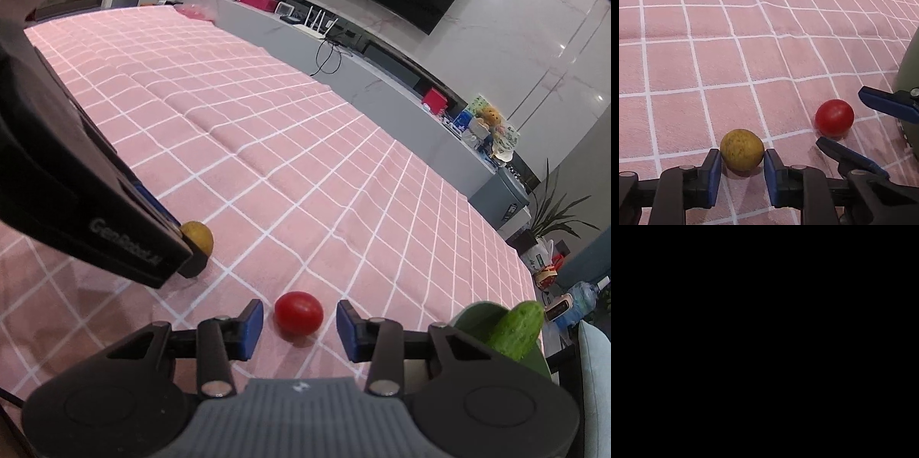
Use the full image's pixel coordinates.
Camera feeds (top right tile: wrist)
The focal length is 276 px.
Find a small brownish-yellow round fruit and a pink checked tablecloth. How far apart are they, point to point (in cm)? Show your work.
Small brownish-yellow round fruit: pixel (742, 149), depth ~ 15.2 cm
Pink checked tablecloth: pixel (670, 10), depth ~ 23.4 cm
Gap in the image plane ~ 12.4 cm
Depth gap = 23.4 - 15.2 = 8.2 cm
Total distance = sqrt(gap in the image plane**2 + depth gap**2) = sqrt(12.4**2 + 8.2**2) = 14.9 cm
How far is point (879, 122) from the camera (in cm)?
22.9
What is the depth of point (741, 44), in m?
0.233
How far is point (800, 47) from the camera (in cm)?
25.1
